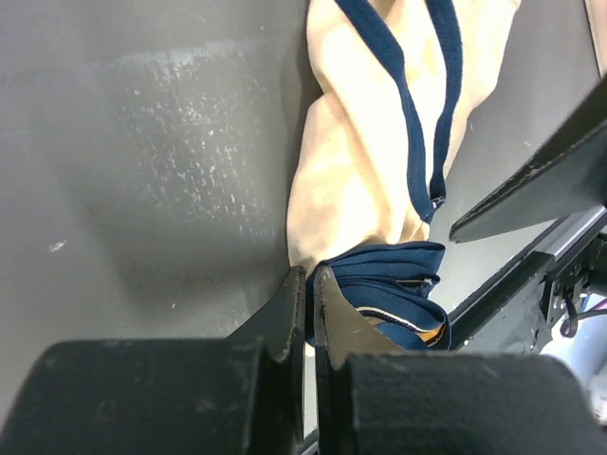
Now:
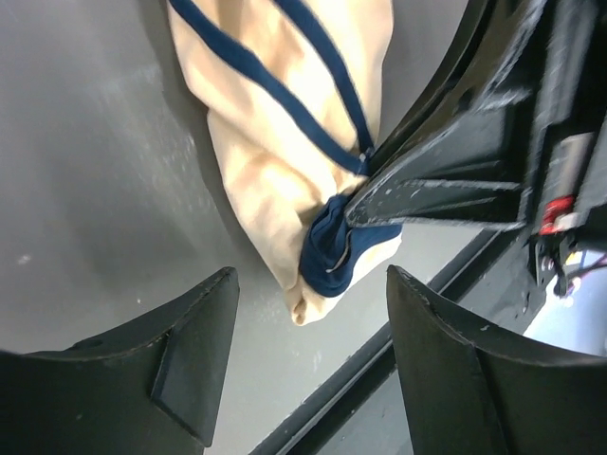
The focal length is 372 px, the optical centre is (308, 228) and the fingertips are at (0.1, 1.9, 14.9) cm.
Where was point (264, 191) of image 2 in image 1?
[331, 199]
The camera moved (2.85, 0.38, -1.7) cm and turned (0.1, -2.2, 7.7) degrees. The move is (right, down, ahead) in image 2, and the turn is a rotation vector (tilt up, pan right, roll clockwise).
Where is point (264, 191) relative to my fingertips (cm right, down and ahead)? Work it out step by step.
Match in image 1: (331, 199)
Lens distortion: small
Corrected for the turn = (331, 199) rotated by (-0.1, 2.2, -7.7) degrees = (341, 196)
Parallax in x = 341 - 264 = 77 px
Pixels from centre = 341 - 308 = 33 px
Depth = (focal length * move right - pixels from centre * move ahead) / parallax = (372 * 2.85 - 33 * (-1.7)) / 77 = (1060.2 - (-56.1)) / 77 = 1116.3 / 77 = 14.5 cm
Right of the camera = (x - centre x) * depth / focal length = (264 - 308) * 14.5 / 372 = -1.7 cm
Down from the camera = (y - centre y) * depth / focal length = (191 - 228) * 14.5 / 372 = -1.4 cm
Offset = (right, down, depth) - fingertips = (-1.7, -1.4, 14.5) - (0.1, 1.9, 14.9) = (-1.8, -3.3, -0.4) cm
Between the fingers? no
